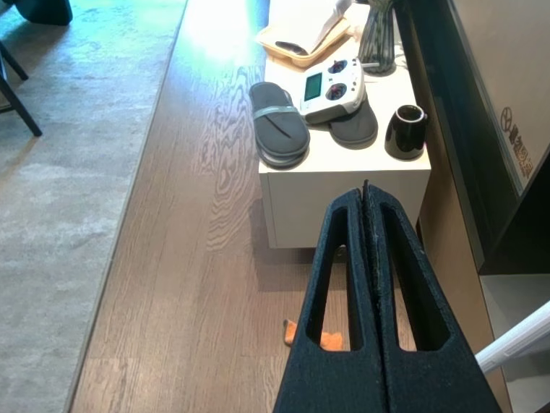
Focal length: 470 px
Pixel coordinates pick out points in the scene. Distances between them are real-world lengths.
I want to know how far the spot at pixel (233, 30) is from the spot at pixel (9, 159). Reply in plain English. That's roughly 106 cm.
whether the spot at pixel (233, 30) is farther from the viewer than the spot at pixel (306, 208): Yep
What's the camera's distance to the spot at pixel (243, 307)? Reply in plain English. It's 125 cm away.
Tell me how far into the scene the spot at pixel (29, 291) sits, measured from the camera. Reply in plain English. About 133 cm.
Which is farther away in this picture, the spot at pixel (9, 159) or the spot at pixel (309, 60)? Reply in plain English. The spot at pixel (9, 159) sits farther back.
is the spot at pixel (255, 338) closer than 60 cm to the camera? Nope
